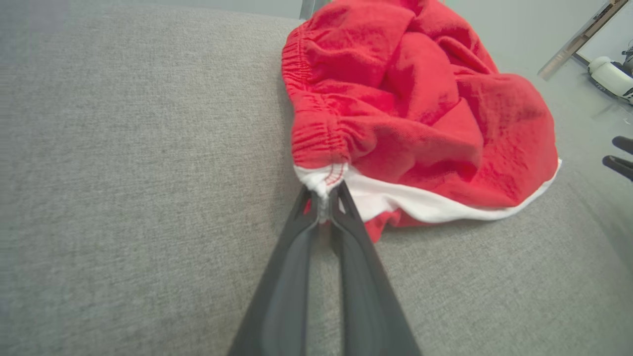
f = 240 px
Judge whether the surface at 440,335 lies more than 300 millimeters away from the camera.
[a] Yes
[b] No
b
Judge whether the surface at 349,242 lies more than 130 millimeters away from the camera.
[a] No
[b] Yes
a
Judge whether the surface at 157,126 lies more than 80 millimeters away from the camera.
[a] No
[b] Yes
b
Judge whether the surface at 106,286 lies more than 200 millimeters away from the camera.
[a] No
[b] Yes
a
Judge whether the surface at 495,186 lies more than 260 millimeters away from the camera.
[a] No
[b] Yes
a
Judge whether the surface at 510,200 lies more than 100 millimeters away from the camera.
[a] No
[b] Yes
b
